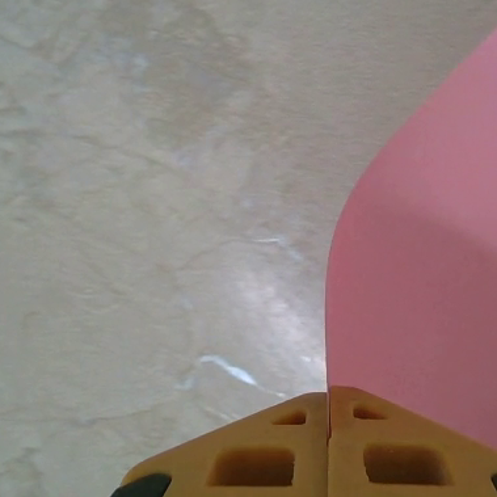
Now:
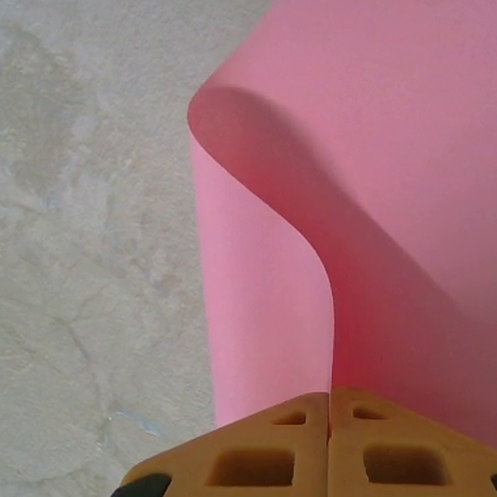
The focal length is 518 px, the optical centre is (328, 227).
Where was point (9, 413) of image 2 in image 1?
[72, 350]
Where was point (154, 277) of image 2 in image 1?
[284, 240]
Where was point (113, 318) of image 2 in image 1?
[227, 271]
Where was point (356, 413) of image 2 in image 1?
on the gripper
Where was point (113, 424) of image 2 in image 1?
[199, 370]
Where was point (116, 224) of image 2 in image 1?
[253, 189]
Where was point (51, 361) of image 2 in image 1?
[141, 304]
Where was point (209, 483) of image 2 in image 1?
on the gripper
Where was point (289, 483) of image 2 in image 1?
on the gripper
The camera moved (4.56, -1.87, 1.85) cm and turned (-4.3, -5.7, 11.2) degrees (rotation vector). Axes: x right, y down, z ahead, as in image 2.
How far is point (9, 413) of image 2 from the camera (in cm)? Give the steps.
Same point in image 1: (72, 350)
Lens distortion: small
Without the rotation = (72, 350) rotated by (4.3, 5.7, -11.2) degrees = (160, 345)
Shift in x = 160 - 9 = 151 px
Pixels from centre = 160 - 328 = -168 px
Depth = (focal length × move right - pixels from centre × move ahead) / shift = (518 × 4.56 - (-168) × 1.85) / 151 = (2362.08 - (-310.8)) / 151 = 2672.88 / 151 = 17.7 cm
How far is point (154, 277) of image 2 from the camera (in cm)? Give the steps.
Same point in image 1: (284, 240)
Lens distortion: small
Without the rotation = (284, 240) rotated by (4.3, 5.7, -11.2) degrees = (335, 205)
Shift in x = 335 - 154 = 181 px
Pixels from centre = 335 - 328 = 7 px
Depth = (focal length × move right - pixels from centre × move ahead) / shift = (518 × 4.56 - 7 × 1.85) / 181 = (2362.08 - 12.95) / 181 = 2349.13 / 181 = 13.0 cm
